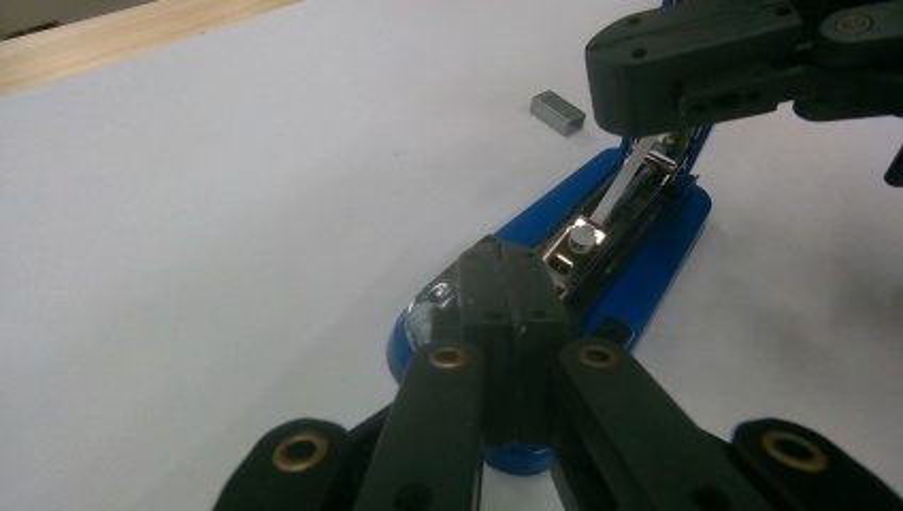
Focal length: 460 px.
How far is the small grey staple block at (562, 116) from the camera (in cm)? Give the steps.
True size ≈ 2.4 cm
Endpoints: (536, 98), (578, 127)
Apparent size = sqrt((578 - 536)^2 + (127 - 98)^2) = 51 px
Distance from the camera = focal length * true size / apparent size = 460 * 2.4 / 51 = 21.6 cm
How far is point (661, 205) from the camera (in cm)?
15.5
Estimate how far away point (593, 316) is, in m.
0.130
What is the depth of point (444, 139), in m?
0.203
